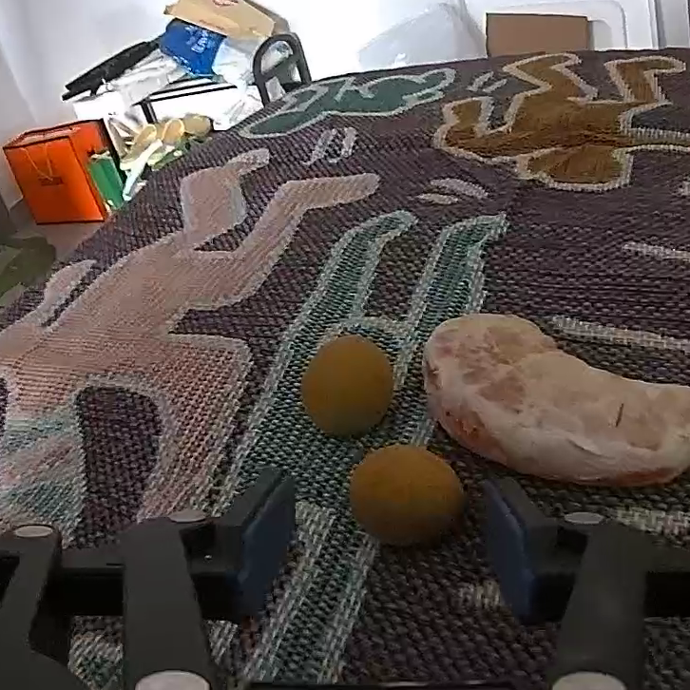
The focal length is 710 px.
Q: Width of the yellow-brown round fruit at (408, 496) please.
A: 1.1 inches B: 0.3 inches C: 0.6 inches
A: A
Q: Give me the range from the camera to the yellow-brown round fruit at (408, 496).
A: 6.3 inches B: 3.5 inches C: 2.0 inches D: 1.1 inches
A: A
